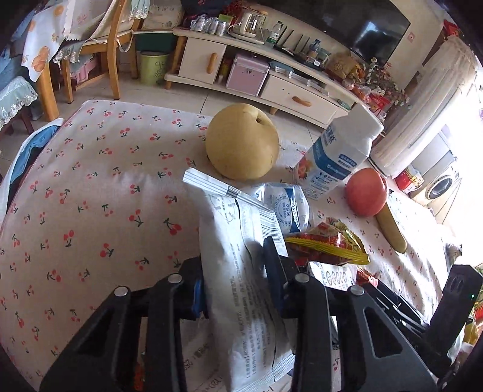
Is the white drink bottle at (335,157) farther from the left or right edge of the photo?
left
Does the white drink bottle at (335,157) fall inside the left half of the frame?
no
